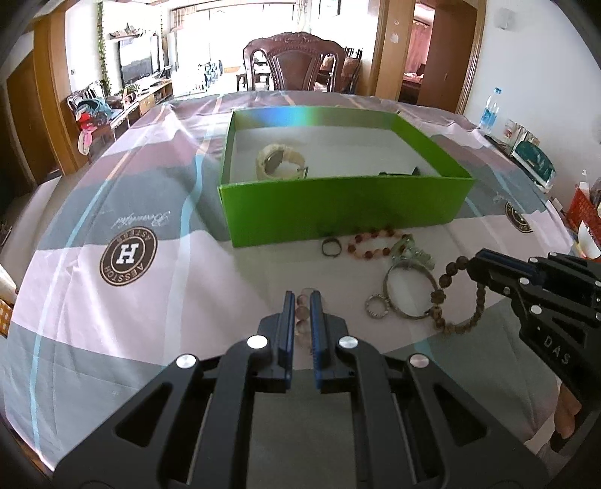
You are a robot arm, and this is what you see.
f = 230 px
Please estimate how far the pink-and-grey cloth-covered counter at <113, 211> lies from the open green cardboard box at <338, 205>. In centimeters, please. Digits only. 30.2
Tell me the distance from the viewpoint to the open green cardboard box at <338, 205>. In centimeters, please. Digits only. 20.1
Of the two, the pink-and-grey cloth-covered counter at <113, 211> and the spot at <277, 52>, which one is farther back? spot at <277, 52>
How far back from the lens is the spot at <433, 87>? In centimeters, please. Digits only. 227.3
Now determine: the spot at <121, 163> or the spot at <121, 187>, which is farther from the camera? spot at <121, 163>
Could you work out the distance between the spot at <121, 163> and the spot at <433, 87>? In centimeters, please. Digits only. 347.4
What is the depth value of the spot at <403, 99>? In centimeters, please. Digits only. 335.7
